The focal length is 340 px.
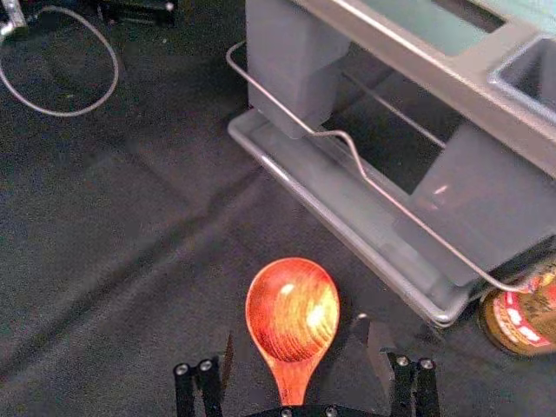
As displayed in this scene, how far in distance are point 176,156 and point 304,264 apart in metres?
0.160

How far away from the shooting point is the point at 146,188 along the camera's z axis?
0.968ft

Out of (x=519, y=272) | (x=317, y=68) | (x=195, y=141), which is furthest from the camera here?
(x=195, y=141)

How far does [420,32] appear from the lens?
0.522 feet

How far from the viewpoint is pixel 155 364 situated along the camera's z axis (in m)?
0.229

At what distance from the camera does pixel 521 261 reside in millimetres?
186

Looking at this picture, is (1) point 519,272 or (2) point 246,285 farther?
(2) point 246,285

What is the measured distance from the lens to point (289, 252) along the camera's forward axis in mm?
271

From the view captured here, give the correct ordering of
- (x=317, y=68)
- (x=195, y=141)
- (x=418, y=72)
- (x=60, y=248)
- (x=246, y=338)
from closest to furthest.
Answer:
(x=418, y=72)
(x=317, y=68)
(x=246, y=338)
(x=60, y=248)
(x=195, y=141)

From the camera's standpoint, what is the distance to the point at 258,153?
0.995 ft

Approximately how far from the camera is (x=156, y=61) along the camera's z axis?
1.225 ft

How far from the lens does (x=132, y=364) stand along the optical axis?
22.8 centimetres

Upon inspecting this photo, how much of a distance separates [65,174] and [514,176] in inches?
12.84

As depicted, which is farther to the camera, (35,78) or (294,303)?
(35,78)

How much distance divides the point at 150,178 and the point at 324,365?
0.207m

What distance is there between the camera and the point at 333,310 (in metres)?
0.225

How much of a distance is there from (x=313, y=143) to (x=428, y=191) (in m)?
0.144

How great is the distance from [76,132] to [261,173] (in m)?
0.180

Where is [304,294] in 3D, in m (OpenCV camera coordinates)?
(0.018, 0.058, 0.231)

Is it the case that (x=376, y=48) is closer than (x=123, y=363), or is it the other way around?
(x=376, y=48)

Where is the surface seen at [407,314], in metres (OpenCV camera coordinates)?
(0.095, 0.077, 0.249)

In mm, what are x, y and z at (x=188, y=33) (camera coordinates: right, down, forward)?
(-105, -206, 398)

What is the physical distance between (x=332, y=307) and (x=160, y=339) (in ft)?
0.397
